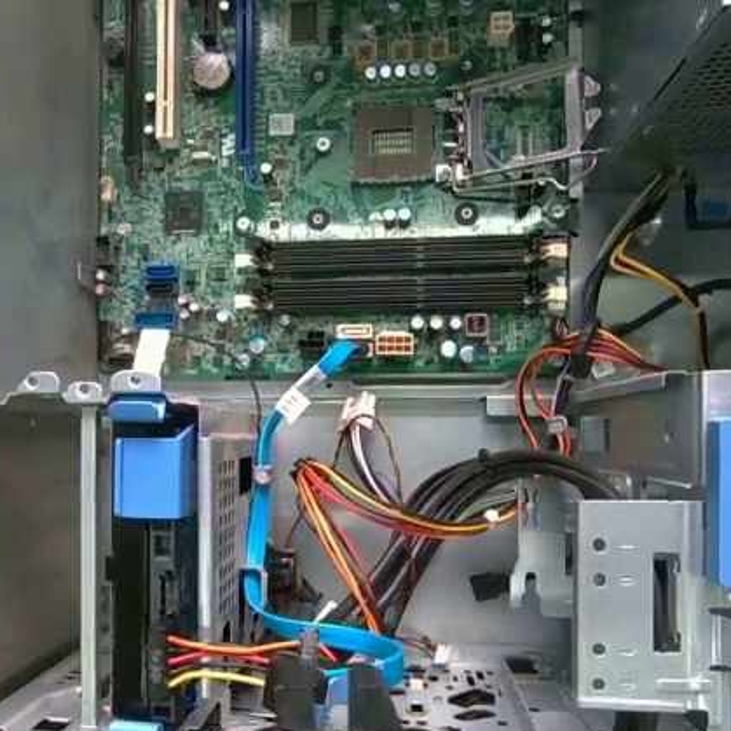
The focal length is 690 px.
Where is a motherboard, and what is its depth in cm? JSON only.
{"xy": [328, 170], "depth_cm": 35.9}
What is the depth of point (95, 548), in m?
0.23
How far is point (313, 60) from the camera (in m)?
0.36
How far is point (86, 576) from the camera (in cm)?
23.0
